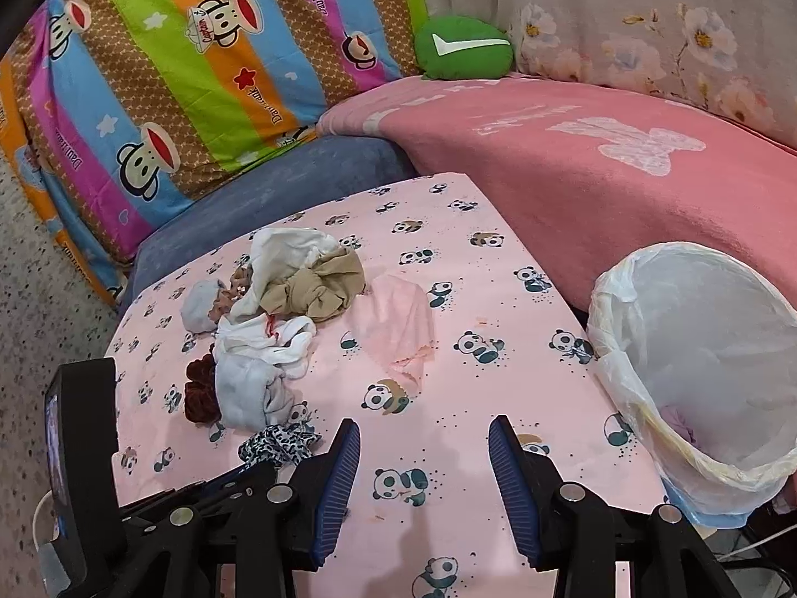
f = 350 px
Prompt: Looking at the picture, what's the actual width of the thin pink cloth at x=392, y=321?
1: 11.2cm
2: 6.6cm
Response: 2: 6.6cm

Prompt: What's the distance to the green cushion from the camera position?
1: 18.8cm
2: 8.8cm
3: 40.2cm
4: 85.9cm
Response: 4: 85.9cm

